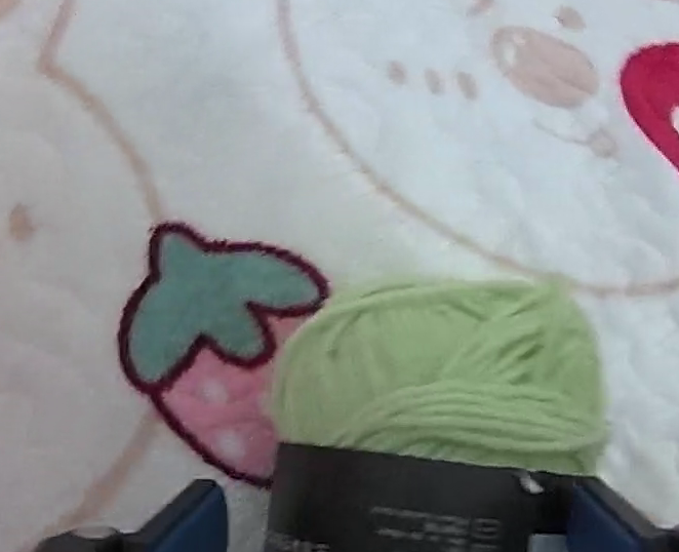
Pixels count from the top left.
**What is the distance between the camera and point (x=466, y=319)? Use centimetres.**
14.3 cm

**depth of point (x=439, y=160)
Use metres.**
0.252 m

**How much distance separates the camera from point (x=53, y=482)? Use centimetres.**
18.3 cm

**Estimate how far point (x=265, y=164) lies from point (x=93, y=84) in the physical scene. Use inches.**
2.3 in

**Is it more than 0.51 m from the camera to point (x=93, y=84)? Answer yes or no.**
no

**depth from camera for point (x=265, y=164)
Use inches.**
9.1 in

